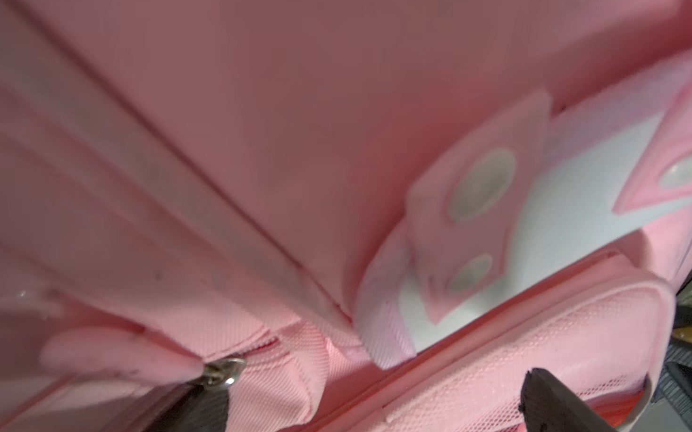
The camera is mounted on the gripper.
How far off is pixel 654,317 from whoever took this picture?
Roughly 13.5cm.
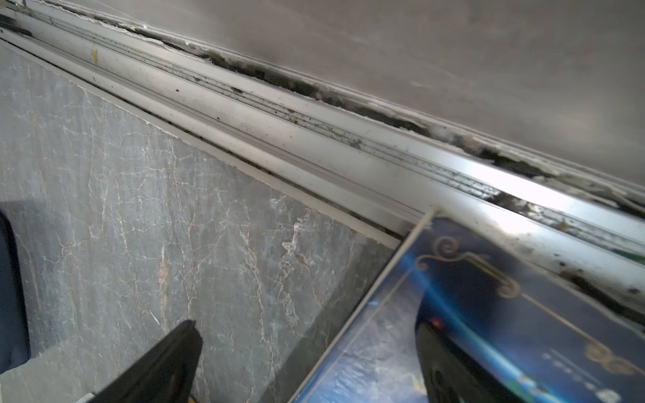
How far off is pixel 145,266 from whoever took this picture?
Roughly 19.5cm.
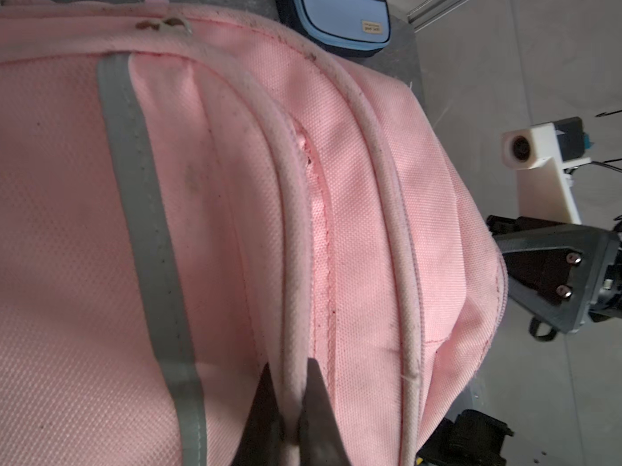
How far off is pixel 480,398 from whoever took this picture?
Roughly 78.2cm.
